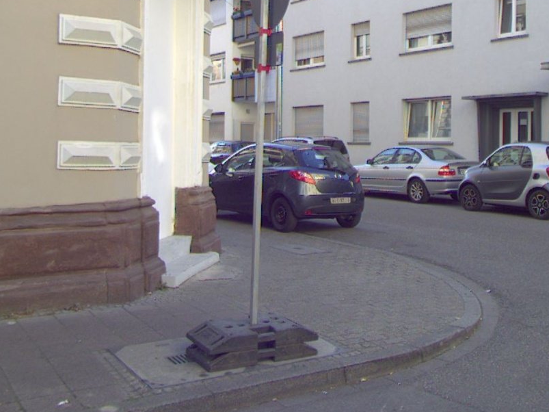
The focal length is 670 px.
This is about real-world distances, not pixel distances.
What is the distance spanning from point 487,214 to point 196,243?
7.12 metres

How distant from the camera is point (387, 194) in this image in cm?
1786

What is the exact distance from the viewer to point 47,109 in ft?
19.2

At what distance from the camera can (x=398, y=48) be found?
22.1 metres

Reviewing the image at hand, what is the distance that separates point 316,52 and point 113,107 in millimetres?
21320

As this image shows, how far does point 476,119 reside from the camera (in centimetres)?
1967

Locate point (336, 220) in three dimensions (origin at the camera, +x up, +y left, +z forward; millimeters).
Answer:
(-236, -1131, 12442)

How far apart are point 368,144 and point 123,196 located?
18040 mm

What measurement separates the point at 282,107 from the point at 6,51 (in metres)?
22.9

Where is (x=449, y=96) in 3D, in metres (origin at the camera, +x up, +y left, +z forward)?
(3.24, -5.40, 20.53)

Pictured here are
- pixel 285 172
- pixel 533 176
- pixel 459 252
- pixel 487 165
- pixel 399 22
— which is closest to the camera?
pixel 459 252

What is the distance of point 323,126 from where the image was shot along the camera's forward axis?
25.9 m

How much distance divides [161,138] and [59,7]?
96.7 inches

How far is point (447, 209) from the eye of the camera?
14372 mm

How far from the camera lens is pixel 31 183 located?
19.1ft

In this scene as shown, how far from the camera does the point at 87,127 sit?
20.0 feet

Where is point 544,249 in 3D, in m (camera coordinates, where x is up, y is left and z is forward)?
(-0.57, -3.75, 9.45)

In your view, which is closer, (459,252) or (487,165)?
(459,252)

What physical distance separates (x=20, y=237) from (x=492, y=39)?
16.5 m

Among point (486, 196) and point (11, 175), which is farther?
point (486, 196)

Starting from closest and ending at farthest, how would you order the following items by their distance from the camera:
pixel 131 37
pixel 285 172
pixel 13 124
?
1. pixel 13 124
2. pixel 131 37
3. pixel 285 172

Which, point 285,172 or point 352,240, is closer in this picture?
point 352,240

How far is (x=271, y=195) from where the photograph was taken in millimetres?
11450
